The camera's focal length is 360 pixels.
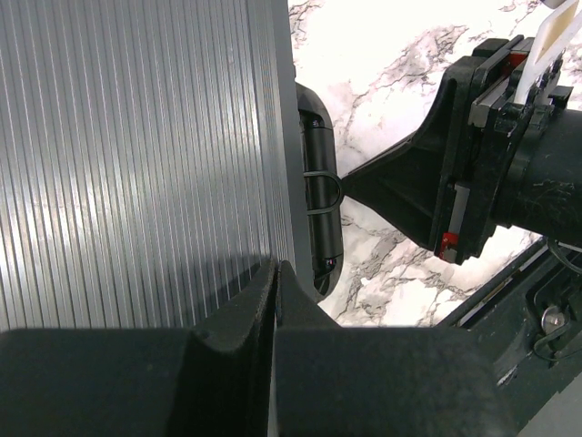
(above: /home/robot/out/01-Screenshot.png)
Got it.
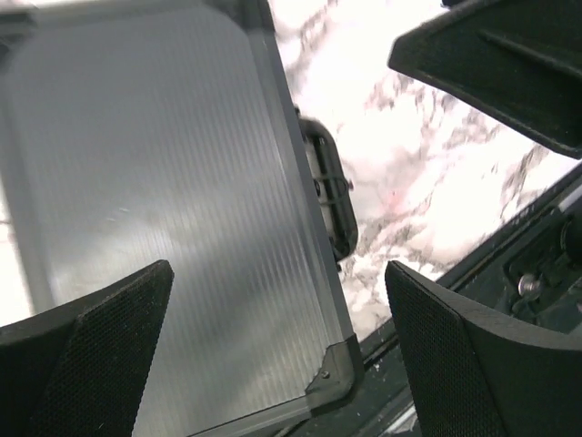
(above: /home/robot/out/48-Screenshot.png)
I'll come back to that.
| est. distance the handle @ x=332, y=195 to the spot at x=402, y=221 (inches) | 3.6 |
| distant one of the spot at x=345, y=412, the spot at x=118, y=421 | spot at x=345, y=412 |
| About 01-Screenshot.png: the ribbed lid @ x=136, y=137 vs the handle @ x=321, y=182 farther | handle |
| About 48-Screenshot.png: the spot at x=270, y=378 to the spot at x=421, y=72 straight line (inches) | 8.3 |
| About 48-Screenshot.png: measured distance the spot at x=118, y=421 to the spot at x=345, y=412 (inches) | 12.1 |
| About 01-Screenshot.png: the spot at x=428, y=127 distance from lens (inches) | 6.6 |
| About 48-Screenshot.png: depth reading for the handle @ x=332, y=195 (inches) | 13.8 |
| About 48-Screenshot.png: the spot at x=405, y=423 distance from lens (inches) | 14.7 |
